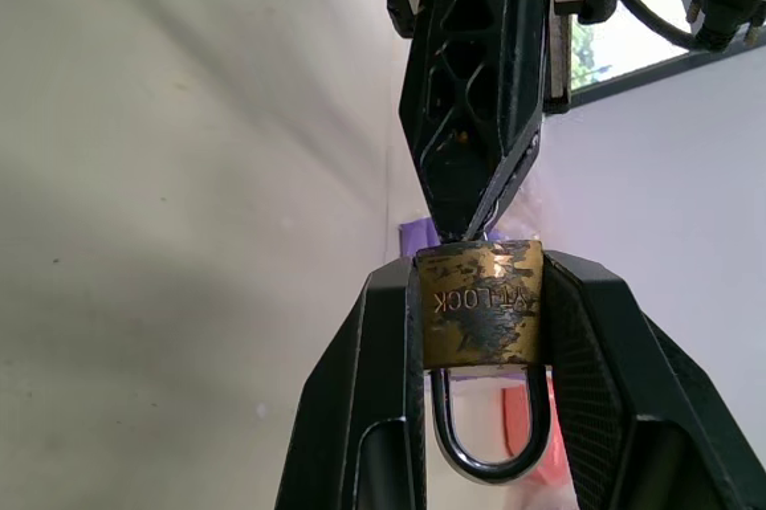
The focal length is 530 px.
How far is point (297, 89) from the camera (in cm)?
31.2
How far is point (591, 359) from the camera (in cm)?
6.8
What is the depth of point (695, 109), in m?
0.897
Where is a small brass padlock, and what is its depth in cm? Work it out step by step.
Location: (480, 285)
Opposite edges: (478, 241), (490, 483)
Span in pixels = sqrt((490 - 478)^2 + (483 - 241)^2) = 242 px
True span ≈ 4.4 cm
Depth = focal length * true span / span in pixels = 530 * 4.4 / 242 = 9.6 cm
